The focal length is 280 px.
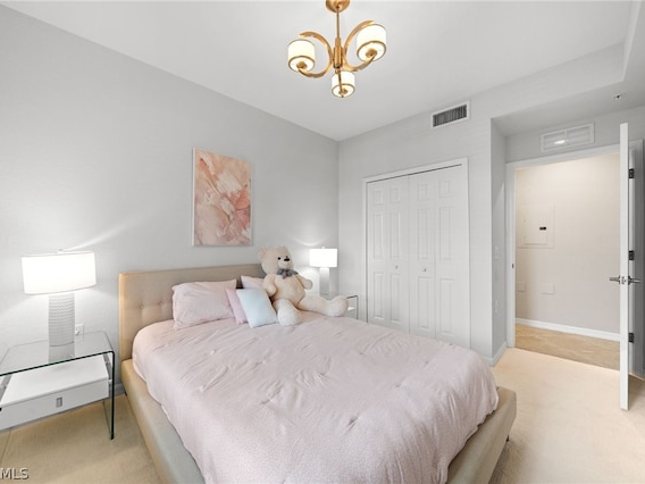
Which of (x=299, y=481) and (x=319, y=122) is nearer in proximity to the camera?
(x=299, y=481)

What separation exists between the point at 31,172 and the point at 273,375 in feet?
7.01

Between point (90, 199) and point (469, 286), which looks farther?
point (469, 286)

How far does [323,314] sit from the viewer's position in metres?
2.66

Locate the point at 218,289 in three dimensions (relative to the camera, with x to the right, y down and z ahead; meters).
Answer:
(-0.94, 0.42, 2.46)

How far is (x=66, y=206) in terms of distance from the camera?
196 centimetres

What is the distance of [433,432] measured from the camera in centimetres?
110

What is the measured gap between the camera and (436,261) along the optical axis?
3.29 metres

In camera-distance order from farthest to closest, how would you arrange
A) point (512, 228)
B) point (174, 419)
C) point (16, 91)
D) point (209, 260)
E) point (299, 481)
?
point (512, 228), point (209, 260), point (16, 91), point (174, 419), point (299, 481)

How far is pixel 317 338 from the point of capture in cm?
195

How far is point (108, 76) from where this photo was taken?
2164 mm

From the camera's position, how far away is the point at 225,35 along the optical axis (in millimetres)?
2070

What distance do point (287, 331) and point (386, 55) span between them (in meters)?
2.37

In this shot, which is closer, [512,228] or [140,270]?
[140,270]

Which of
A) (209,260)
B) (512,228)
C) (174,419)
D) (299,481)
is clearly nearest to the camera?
(299,481)

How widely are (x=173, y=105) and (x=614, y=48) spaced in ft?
12.1

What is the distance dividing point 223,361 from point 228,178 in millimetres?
1911

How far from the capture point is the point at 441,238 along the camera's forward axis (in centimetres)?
325

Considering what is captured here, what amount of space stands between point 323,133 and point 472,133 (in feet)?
6.17

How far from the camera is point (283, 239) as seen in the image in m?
3.42

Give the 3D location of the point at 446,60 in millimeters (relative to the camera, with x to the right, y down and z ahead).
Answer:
(1054, -1545, 2426)

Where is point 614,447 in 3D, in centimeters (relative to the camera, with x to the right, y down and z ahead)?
(179, 126, 179)

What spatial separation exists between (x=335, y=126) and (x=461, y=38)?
1.80 m
